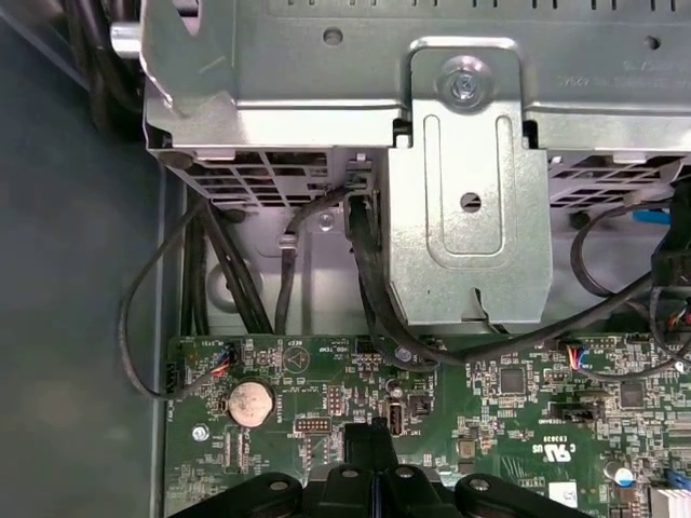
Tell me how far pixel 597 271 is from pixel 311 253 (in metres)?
0.149

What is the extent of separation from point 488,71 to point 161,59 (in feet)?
0.320

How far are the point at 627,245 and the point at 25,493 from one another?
270mm

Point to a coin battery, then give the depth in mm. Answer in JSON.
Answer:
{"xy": [248, 403], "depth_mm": 193}

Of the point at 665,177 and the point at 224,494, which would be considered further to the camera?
the point at 665,177

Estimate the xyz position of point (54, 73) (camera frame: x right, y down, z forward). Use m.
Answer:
(-0.085, -0.056, 0.125)

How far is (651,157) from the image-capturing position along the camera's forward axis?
0.138 meters

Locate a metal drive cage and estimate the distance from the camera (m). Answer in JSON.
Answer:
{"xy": [454, 162], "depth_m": 0.127}

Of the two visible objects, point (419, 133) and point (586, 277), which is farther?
point (586, 277)

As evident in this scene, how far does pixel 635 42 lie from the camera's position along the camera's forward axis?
5.18 inches

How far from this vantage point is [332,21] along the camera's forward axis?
13.1 centimetres

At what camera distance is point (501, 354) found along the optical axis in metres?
0.196

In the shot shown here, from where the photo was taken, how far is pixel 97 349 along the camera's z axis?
14.7 cm

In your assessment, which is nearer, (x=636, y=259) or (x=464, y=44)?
(x=464, y=44)

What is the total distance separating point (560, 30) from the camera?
0.131 m

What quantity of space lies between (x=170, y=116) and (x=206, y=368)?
119 mm

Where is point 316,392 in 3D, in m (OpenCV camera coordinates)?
(-0.012, 0.060, 0.200)

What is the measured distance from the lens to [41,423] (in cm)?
11.8

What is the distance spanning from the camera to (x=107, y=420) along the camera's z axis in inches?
6.02
